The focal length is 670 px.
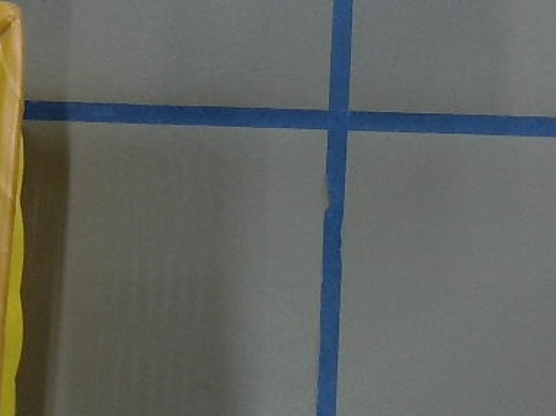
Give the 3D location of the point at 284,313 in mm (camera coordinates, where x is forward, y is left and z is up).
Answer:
(351, -3, -54)

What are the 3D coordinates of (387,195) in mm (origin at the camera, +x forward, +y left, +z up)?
(347, -57, 6)

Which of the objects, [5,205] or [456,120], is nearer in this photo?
[5,205]

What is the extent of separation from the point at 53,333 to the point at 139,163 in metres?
0.099

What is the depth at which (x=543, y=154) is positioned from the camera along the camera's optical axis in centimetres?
34.4

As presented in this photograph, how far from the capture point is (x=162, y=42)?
344 mm

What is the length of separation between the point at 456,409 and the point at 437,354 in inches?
1.17

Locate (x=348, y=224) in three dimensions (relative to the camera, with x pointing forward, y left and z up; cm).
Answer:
(34.8, -3.6, -0.8)

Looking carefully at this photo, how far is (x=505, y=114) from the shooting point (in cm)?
34.3

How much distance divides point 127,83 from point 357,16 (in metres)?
0.124

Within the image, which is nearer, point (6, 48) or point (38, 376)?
point (6, 48)

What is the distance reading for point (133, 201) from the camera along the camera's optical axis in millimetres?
349

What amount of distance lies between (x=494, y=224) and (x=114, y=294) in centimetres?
19.9

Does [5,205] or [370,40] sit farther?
[370,40]

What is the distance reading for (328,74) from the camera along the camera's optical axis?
34.4 cm

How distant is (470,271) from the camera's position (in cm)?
34.8

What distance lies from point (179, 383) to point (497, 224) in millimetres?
182

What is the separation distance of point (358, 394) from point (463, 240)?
0.314 feet

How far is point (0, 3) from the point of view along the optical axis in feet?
0.901

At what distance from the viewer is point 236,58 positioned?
0.344m

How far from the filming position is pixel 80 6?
13.55 inches
